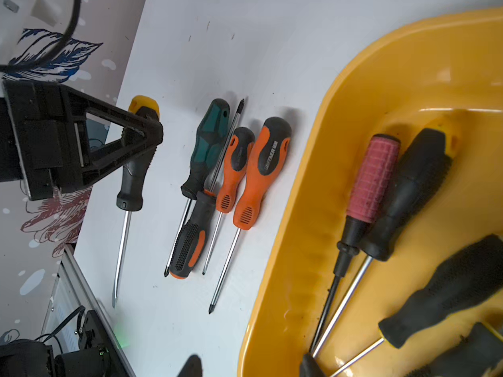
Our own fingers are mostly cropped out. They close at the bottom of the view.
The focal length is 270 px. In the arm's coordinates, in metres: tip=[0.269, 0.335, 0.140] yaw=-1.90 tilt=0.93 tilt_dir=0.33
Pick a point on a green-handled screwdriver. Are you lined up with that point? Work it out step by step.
Green-handled screwdriver: pixel (207, 143)
Going straight down, the gripper lands at: (359, 325)
Error right in the picture ≈ -0.128 m
Error up in the picture ≈ 0.157 m
Picture right, in the arm's axes = (cos(yaw), sin(yaw)) = (cos(-1.90), sin(-1.90)) = (-0.323, -0.946)
Picture up, in the arm's axes = (-sin(yaw), cos(yaw)) = (0.946, -0.323)
Move = error right × picture right + error up × picture up = -0.128 × (-0.323, -0.946) + 0.157 × (0.946, -0.323) = (0.190, 0.070) m
New position = tip + move = (0.269, 0.335) + (0.190, 0.070) = (0.459, 0.405) m
Distance to move = √(0.190² + 0.070²) = 0.202 m
Lined up (within 0.02 m)? 0.202 ≥ 0.02, so no
